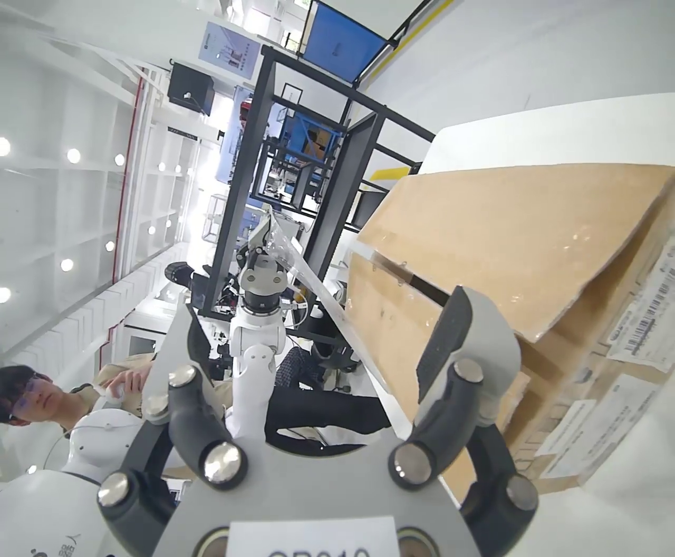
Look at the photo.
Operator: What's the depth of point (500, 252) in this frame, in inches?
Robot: That's 7.1 in.
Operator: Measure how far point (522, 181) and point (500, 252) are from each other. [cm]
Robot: Looks like 6.6 cm.
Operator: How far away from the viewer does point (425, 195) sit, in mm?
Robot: 303 mm, roughly.
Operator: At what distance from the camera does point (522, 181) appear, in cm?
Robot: 19.3 cm.
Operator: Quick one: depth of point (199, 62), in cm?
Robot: It's 318.5 cm away.
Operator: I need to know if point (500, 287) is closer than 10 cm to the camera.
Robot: No.
